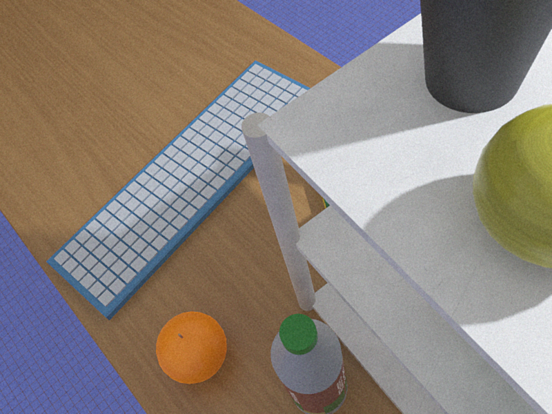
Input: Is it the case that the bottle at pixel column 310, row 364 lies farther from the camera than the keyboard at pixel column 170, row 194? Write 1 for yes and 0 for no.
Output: 0
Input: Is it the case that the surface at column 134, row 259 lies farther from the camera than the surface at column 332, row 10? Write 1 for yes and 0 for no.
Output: 0
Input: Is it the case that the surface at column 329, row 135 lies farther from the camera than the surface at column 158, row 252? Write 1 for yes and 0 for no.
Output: 0
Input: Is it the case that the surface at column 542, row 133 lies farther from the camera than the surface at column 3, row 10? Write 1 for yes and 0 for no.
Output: 0
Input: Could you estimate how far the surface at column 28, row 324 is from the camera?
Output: 61.7 in
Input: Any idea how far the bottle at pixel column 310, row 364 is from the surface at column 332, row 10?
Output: 72.5 in
